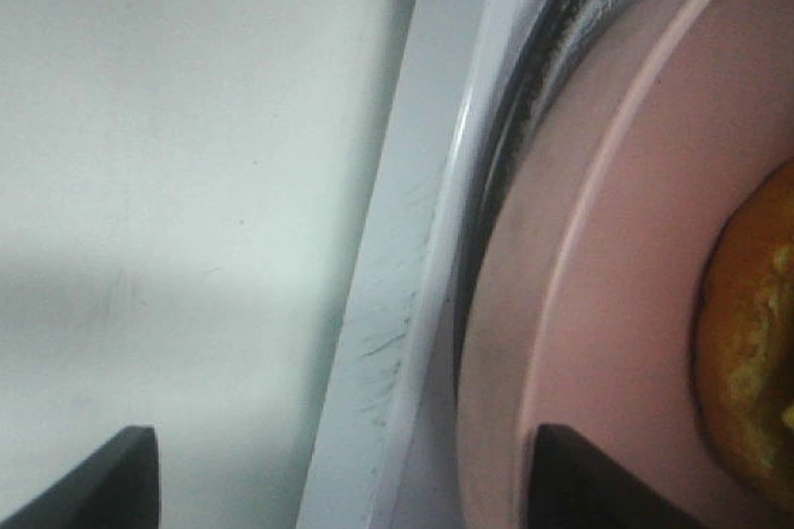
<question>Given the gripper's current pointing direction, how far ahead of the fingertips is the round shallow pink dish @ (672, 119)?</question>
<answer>0.071 meters.</answer>
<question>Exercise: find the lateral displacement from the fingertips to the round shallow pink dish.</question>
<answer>Right 0.080 meters.</answer>
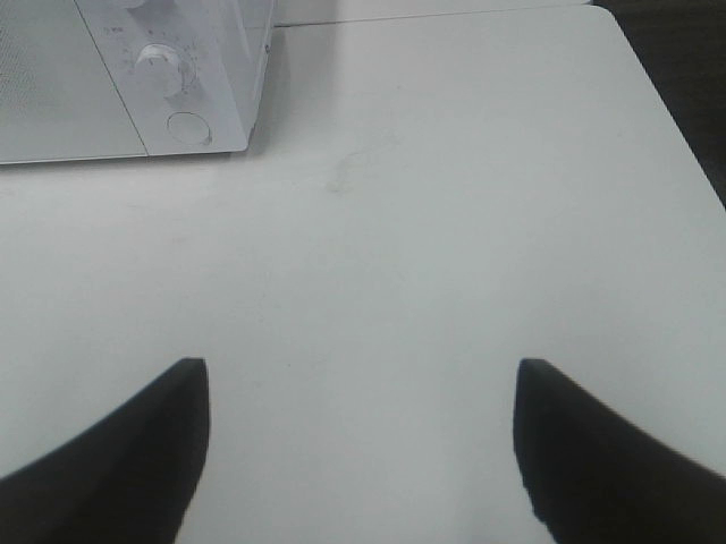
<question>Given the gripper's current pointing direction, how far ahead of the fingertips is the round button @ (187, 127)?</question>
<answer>0.408 meters.</answer>
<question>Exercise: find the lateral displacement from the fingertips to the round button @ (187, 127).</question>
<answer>Left 0.146 meters.</answer>
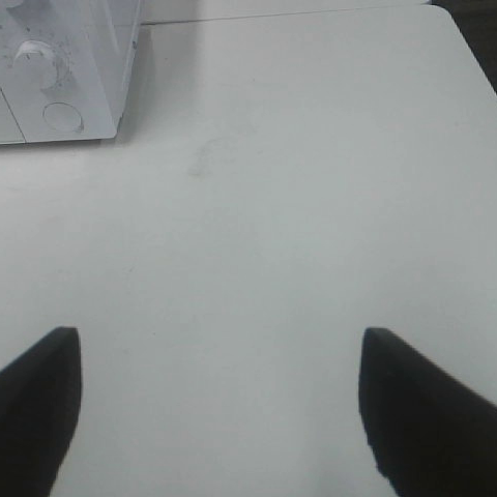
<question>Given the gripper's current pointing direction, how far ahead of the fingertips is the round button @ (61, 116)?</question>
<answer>0.408 meters.</answer>
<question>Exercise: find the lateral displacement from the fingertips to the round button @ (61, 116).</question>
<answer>Left 0.146 meters.</answer>
